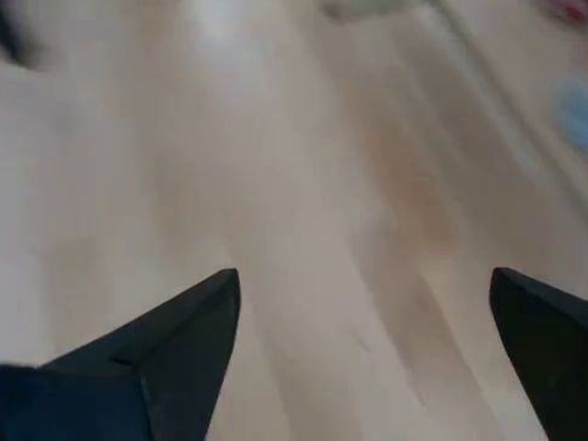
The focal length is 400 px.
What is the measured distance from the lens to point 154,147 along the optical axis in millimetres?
373

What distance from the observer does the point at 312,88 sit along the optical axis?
1.307 feet

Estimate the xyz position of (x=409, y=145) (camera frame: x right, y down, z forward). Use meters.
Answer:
(0.111, -0.072, 0.370)

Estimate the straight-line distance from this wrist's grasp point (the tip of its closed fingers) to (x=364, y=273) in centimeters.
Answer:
21.8

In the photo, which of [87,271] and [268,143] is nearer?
[87,271]

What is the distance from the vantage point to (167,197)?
1.157ft

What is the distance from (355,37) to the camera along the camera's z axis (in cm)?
42.6

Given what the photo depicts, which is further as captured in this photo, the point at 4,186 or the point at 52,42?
the point at 52,42

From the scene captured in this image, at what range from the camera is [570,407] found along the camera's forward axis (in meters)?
0.073

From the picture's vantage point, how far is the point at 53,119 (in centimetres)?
38.8

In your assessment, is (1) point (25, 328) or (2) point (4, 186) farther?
(2) point (4, 186)

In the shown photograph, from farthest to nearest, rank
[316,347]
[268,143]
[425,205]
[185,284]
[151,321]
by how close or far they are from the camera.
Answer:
[268,143]
[425,205]
[185,284]
[316,347]
[151,321]

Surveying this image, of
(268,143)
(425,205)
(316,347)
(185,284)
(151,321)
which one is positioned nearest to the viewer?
(151,321)

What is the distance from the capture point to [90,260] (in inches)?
13.08

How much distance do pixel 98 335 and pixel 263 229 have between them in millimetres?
146

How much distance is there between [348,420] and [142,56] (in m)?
0.391

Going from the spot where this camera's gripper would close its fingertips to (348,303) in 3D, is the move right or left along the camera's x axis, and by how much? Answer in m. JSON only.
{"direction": "right", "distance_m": 0.024}

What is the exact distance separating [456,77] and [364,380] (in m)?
0.315

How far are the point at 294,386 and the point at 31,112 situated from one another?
348 millimetres

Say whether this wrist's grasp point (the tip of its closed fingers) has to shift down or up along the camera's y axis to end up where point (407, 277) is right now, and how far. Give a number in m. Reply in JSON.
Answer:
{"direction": "down", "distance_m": 0.029}

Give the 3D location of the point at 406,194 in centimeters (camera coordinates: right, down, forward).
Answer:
(10.2, -2.4, 34.9)

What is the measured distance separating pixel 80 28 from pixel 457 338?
478 mm

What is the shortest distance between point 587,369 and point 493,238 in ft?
0.948

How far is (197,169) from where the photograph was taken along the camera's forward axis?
363mm

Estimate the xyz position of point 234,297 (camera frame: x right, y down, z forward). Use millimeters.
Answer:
(-14, 18, 95)

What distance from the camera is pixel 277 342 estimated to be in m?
0.301

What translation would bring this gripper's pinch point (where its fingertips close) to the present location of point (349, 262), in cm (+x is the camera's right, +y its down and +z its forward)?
(2.6, 1.7, 21.7)
